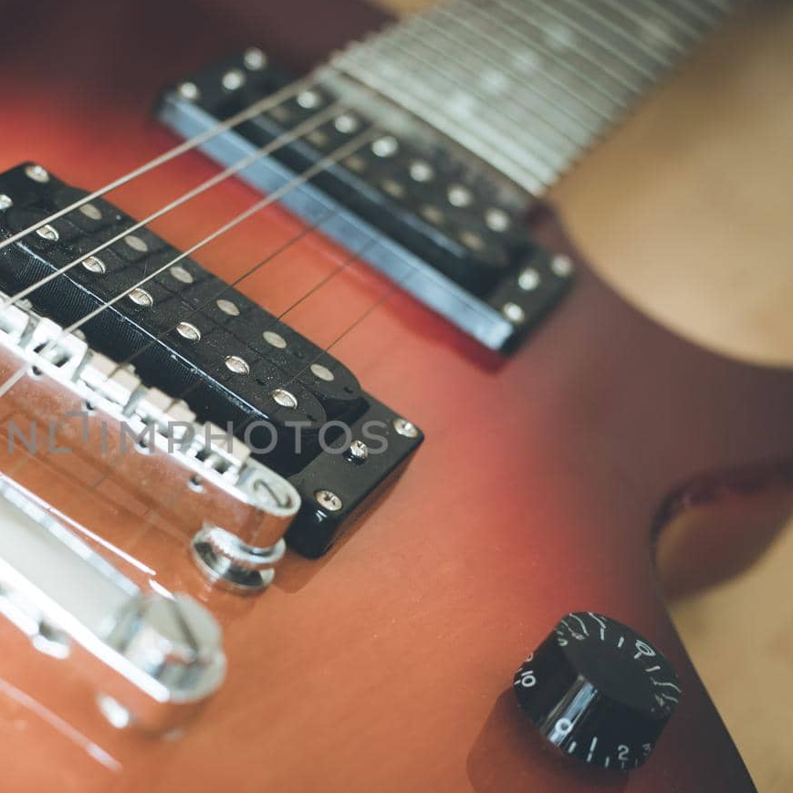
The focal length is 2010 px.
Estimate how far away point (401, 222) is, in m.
0.413
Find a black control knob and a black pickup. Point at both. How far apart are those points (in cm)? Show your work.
Black control knob: at (598, 691), depth ≈ 31.4 cm
Black pickup: at (183, 339), depth ≈ 34.4 cm
Gap across the image ≈ 8.6 cm
Depth gap = 34.4 - 31.4 = 3.0 cm
Distance = √(gap across the image² + depth gap²) = √(8.6² + 3.0²) = 9.1 cm
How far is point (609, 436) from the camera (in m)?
0.399
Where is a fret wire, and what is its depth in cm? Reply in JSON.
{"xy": [458, 119], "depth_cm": 46.1}
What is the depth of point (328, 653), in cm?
32.3
